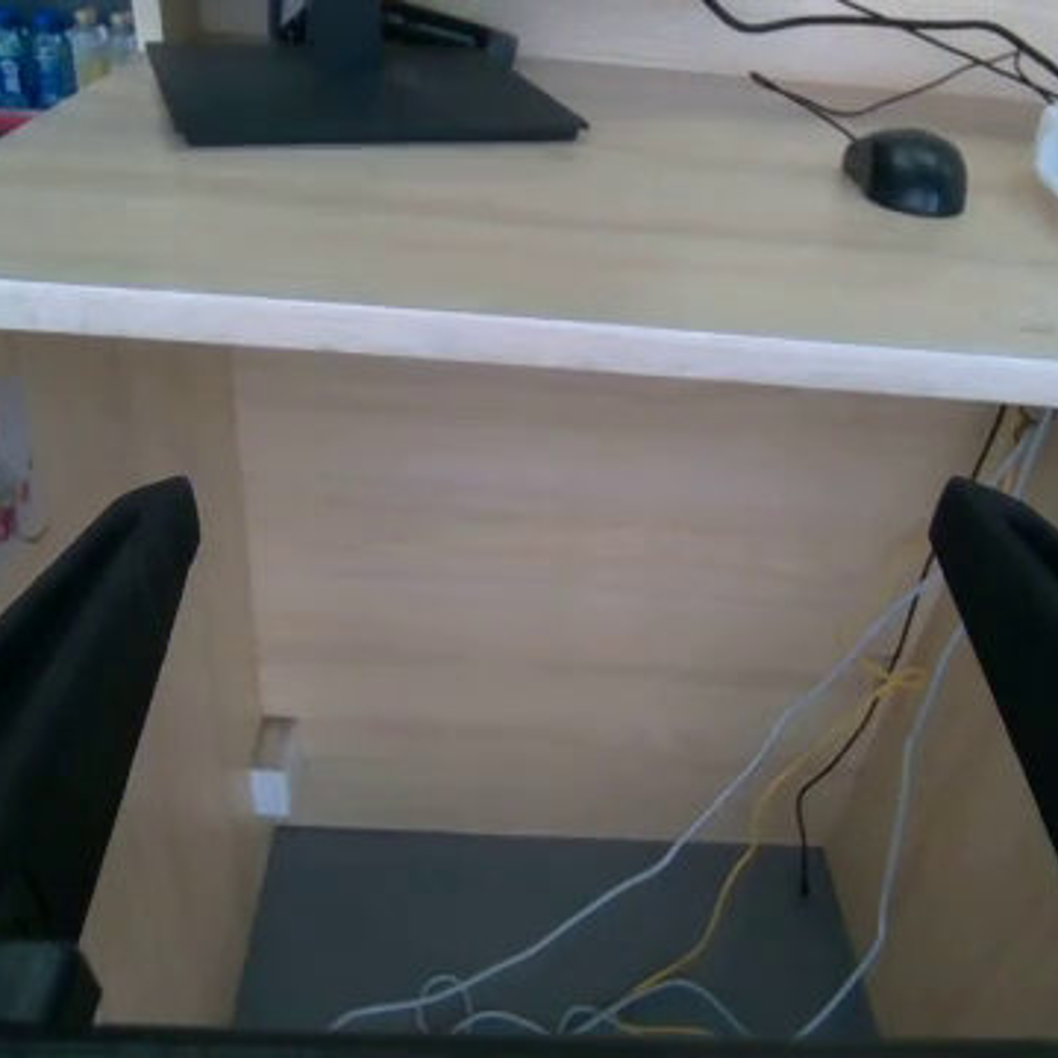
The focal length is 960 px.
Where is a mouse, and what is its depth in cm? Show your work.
Location: (903, 163)
Edges: (844, 173), (965, 173)
Span in the image = 965 - 844 = 121 px
Actual span ~ 6.1 cm
Distance = focal length * actual span / span in the image = 960 * 6.1 / 121 = 48.4 cm
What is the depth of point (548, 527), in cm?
97.9
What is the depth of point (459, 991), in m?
1.131
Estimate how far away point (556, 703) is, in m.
1.138
